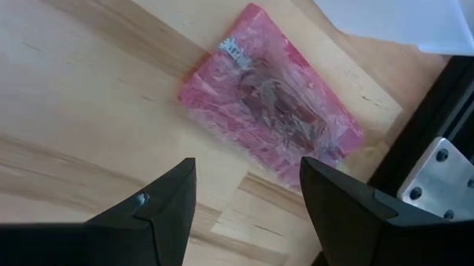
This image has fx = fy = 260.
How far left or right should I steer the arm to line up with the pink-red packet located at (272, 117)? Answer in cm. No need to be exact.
Right by 1 cm
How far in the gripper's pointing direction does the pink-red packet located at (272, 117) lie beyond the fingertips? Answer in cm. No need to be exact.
Approx. 4 cm
